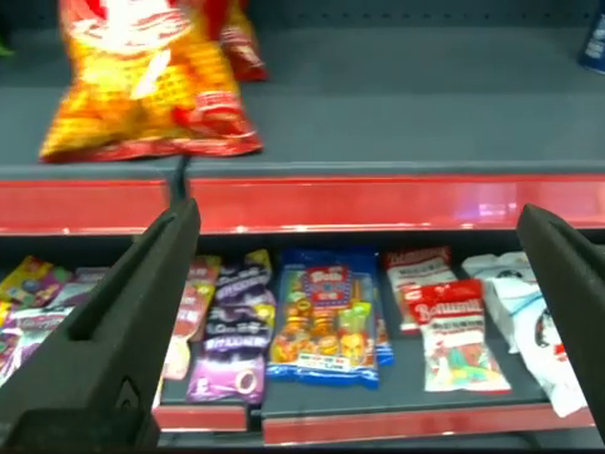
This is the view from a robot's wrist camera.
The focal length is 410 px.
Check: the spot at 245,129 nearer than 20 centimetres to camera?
nope
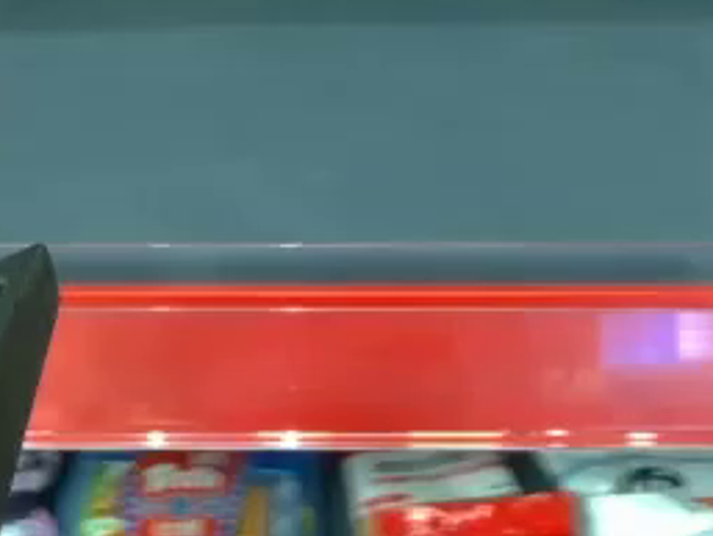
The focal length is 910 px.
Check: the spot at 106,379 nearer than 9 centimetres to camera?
nope
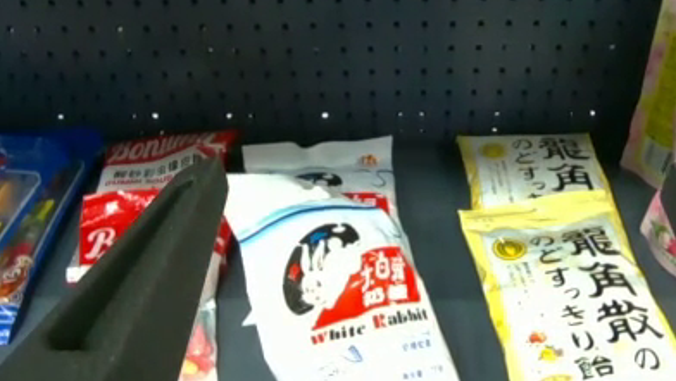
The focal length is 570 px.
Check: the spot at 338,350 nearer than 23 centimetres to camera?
nope
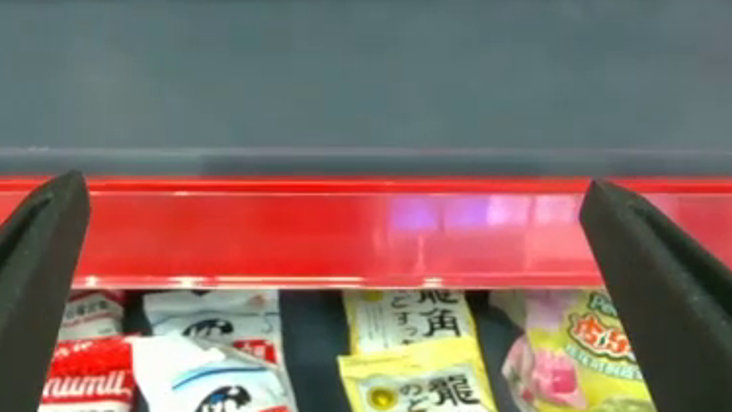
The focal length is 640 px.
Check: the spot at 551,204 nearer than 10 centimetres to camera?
nope
